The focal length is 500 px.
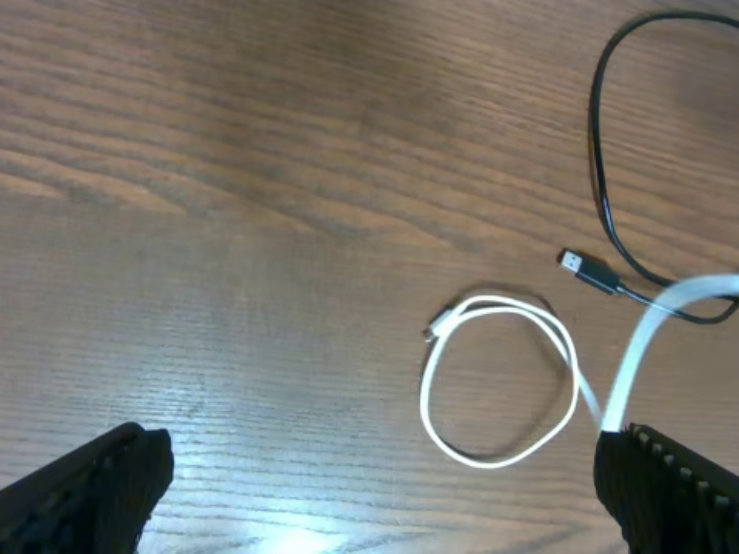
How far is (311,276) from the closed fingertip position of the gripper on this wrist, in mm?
211

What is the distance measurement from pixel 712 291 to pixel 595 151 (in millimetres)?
145

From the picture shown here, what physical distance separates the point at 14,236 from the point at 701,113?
0.455m

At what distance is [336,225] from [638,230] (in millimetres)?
218

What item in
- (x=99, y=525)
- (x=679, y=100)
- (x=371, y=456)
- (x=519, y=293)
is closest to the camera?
(x=99, y=525)

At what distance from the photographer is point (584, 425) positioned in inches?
13.53

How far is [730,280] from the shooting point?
0.370 m

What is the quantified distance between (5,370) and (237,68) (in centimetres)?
20.5

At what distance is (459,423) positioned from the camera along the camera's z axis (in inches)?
12.70

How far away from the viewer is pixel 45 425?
10.61 inches

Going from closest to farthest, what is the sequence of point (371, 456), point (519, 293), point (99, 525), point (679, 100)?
point (99, 525) < point (371, 456) < point (519, 293) < point (679, 100)

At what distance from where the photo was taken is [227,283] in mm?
289

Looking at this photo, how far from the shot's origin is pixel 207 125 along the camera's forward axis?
0.285 metres

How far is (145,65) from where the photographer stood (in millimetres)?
278

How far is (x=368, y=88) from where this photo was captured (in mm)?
305

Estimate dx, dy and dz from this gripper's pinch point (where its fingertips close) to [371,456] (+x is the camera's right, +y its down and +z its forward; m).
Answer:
(-0.001, 0.077, 0.215)

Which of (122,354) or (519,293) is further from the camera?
(519,293)

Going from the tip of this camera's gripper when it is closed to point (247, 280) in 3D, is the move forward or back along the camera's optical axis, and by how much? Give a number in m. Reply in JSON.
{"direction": "forward", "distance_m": 0.196}

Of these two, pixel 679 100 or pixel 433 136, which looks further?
pixel 679 100

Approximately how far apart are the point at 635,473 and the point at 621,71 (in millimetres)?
340

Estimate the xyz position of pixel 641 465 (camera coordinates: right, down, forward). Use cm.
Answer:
(4.9, 3.4, 8.8)

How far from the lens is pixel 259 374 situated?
0.294 meters

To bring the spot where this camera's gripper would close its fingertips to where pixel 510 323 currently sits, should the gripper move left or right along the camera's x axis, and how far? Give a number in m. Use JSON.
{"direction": "right", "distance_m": 0.091}

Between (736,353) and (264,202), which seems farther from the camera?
(736,353)

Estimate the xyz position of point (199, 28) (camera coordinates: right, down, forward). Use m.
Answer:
(-0.095, -0.140, 0.283)

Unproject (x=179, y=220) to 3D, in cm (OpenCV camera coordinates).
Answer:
(-10.6, -3.1, 28.3)

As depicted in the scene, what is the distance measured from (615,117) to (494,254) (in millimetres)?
135
